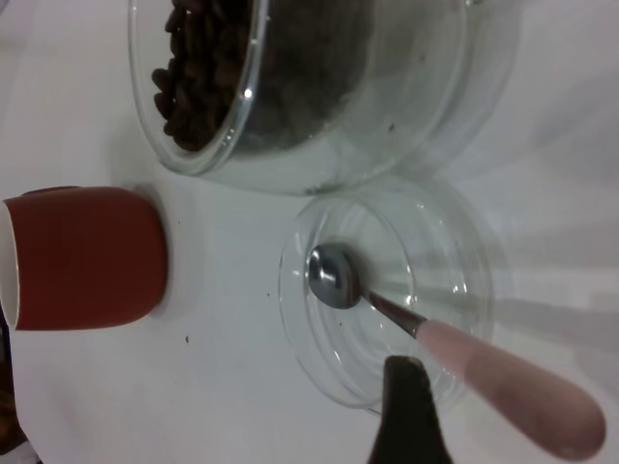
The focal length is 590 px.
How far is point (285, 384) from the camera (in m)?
0.276
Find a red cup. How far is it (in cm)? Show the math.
Location: (84, 253)
Opposite edges: (83, 188), (83, 328)
Apparent size = 328 - 188 = 140 px
Actual size: about 8.8 cm
Depth = focal length * actual size / apparent size = 590 * 8.8 / 140 = 37.1 cm
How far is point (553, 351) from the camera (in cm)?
16.3
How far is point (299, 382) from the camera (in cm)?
26.7
